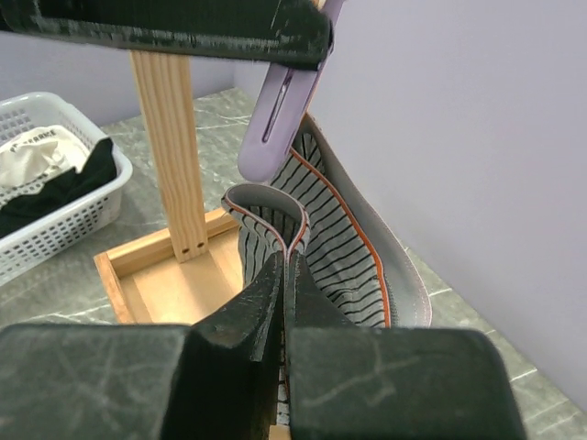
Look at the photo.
### What is the longest measurement of the purple clip? Answer in a sentence.
I'd say 1.6 inches.

### I'm curious how wide the purple clip is. Tell me briefly.
About 0.6 inches.

### Given the purple clip and the white basket, return the one farther from the camera. Answer in a sentence.
The white basket is deeper.

